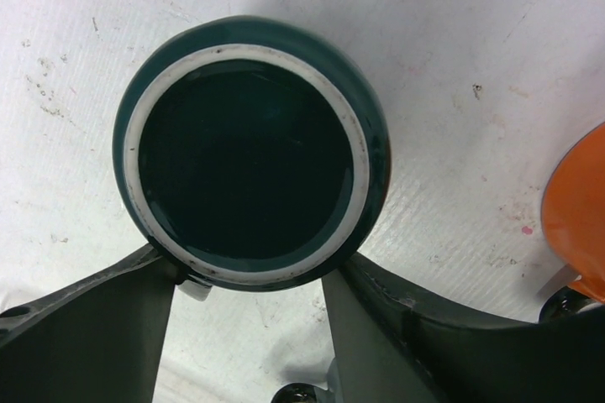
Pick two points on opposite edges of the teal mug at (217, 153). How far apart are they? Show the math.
True span: about 7.8 cm
Endpoints: (113, 153), (389, 153)
Apparent span = 389 - 113 = 276 px
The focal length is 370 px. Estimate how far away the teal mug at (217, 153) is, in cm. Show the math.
Distance from the camera = focal length * true span / apparent span = 370 * 7.8 / 276 = 10.5 cm
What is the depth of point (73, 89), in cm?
19.0
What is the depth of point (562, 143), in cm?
16.2
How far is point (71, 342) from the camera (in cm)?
6.5
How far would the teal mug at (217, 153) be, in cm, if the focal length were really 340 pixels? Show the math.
Distance from the camera = focal length * true span / apparent span = 340 * 7.8 / 276 = 9.6 cm
